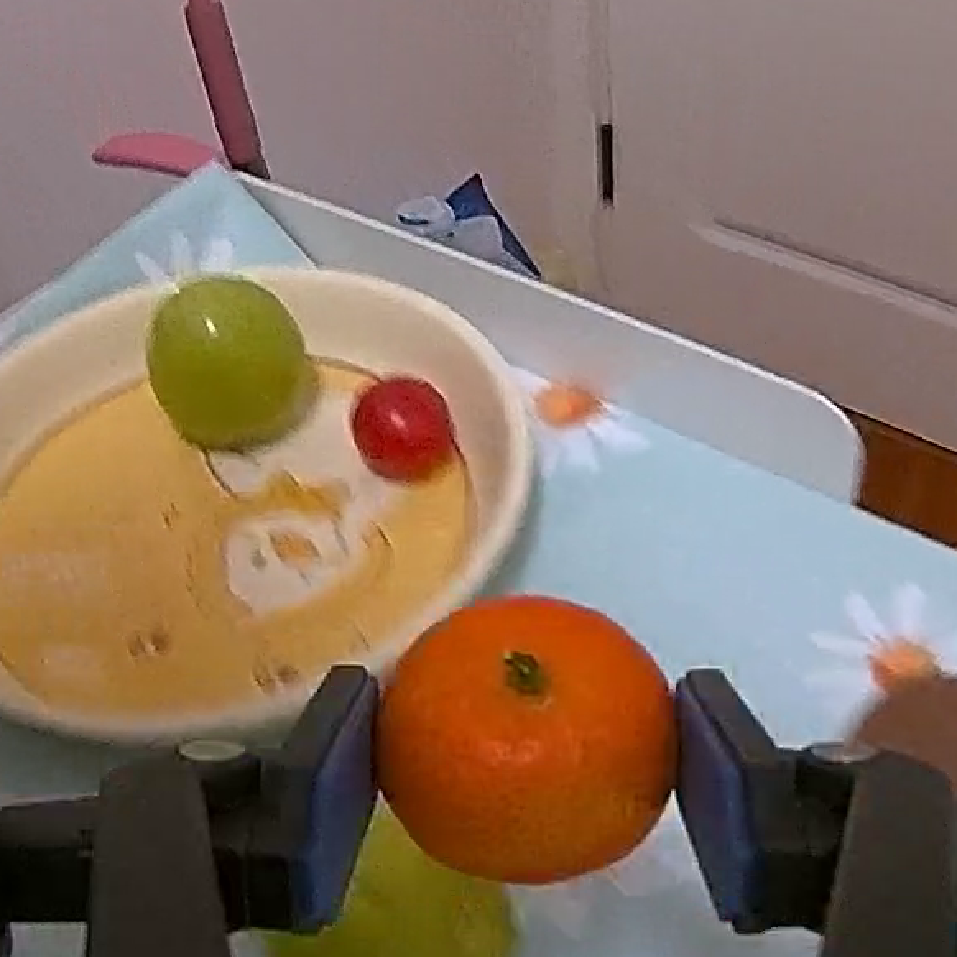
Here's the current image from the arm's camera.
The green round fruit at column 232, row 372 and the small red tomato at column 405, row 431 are 5.8 cm apart.
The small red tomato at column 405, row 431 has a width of 3.1 cm.
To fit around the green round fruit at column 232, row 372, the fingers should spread 5.2 cm.
